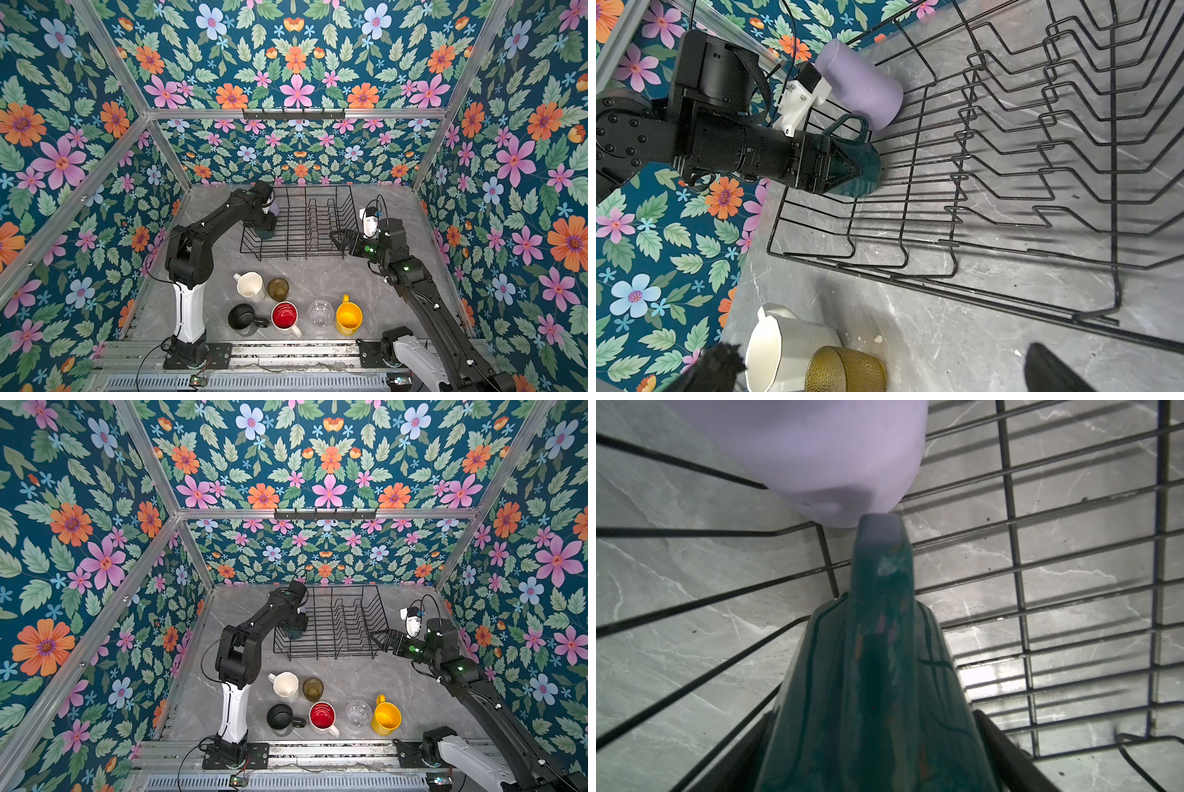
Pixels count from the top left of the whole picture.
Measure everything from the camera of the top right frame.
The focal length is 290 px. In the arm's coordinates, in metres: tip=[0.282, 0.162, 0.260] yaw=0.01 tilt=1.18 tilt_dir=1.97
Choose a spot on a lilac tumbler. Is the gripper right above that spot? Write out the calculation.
Lilac tumbler: at (861, 82)
Going straight down, the gripper lands at: (1072, 372)
Error right in the picture ≈ -0.135 m
Error up in the picture ≈ 0.346 m
Picture right, in the arm's axes = (cos(yaw), sin(yaw)) = (cos(0.01), sin(0.01)) = (1.000, 0.010)
Picture up, in the arm's axes = (-sin(yaw), cos(yaw)) = (-0.010, 1.000)
Move = error right × picture right + error up × picture up = -0.135 × (1.000, 0.010) + 0.346 × (-0.010, 1.000) = (-0.138, 0.345) m
Goal = tip + move = (0.282, 0.162) + (-0.138, 0.345) = (0.144, 0.507) m
Distance to move = √((-0.138)² + 0.345²) = 0.372 m
Lined up (within 0.02 m)? 0.372 ≥ 0.02, so no
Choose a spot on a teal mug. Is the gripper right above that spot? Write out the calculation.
Teal mug: at (865, 162)
Going straight down, the gripper lands at: (1072, 372)
Error right in the picture ≈ -0.166 m
Error up in the picture ≈ 0.250 m
Picture right, in the arm's axes = (cos(yaw), sin(yaw)) = (cos(0.01), sin(0.01)) = (1.000, 0.010)
Picture up, in the arm's axes = (-sin(yaw), cos(yaw)) = (-0.010, 1.000)
Move = error right × picture right + error up × picture up = -0.166 × (1.000, 0.010) + 0.250 × (-0.010, 1.000) = (-0.169, 0.248) m
Goal = tip + move = (0.282, 0.162) + (-0.169, 0.248) = (0.113, 0.410) m
Distance to move = √((-0.169)² + 0.248²) = 0.300 m
Lined up (within 0.02 m)? 0.300 ≥ 0.02, so no
